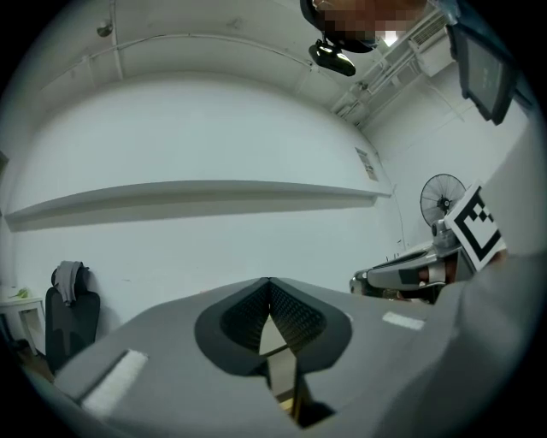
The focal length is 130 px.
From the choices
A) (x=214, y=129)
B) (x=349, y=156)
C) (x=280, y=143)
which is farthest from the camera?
(x=349, y=156)

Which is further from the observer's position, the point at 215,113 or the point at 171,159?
the point at 215,113

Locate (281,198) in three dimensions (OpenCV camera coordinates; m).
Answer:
(0.067, -0.158, 1.021)

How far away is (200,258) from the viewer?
0.68m

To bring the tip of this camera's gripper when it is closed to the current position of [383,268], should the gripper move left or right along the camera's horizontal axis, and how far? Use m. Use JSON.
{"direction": "right", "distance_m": 0.142}

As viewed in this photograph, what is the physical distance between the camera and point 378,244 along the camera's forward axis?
4.822 feet

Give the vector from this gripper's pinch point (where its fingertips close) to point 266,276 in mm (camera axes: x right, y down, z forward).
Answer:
(-54, 332, 686)

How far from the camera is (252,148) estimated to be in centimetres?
85.1

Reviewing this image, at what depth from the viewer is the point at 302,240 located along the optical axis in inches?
38.70

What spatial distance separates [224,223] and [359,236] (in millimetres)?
1418

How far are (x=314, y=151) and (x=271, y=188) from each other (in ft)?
2.07

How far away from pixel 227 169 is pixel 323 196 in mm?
928

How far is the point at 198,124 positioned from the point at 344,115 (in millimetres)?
2640

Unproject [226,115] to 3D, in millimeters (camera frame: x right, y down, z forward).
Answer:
(-385, -839, 852)

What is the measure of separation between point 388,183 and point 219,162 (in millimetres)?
2872

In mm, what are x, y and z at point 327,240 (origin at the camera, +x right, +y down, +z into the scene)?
(487, 207, 1092)

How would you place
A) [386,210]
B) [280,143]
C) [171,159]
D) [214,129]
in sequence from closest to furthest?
[171,159]
[214,129]
[280,143]
[386,210]

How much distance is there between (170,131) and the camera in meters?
0.63

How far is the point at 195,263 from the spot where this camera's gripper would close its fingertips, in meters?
0.74

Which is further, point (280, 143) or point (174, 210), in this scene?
point (280, 143)

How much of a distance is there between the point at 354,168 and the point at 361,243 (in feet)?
3.07

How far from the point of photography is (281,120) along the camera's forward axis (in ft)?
3.63

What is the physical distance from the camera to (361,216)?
1.44 metres

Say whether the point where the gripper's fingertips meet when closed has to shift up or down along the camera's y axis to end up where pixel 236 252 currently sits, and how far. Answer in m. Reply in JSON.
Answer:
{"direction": "down", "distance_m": 0.165}

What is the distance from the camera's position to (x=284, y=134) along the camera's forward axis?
104.1 centimetres

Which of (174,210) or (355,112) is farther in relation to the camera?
(355,112)

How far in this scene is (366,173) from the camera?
5.113 feet
